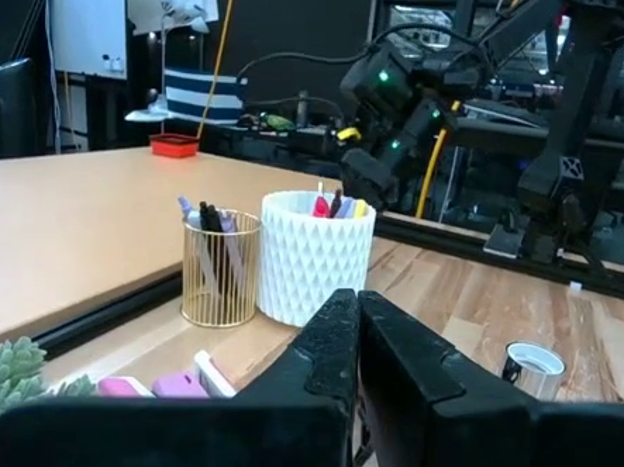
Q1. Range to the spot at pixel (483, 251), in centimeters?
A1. Approximately 73.9 centimeters.

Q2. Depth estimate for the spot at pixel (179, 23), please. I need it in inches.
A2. I'd say 188.1 inches.

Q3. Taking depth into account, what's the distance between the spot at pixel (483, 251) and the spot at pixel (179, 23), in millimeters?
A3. About 4920 millimeters apart.

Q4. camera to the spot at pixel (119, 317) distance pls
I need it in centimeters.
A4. I'd say 44.8 centimeters.

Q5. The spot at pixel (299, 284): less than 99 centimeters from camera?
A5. Yes.

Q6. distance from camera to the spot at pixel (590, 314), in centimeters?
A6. 58.6 centimeters, roughly.

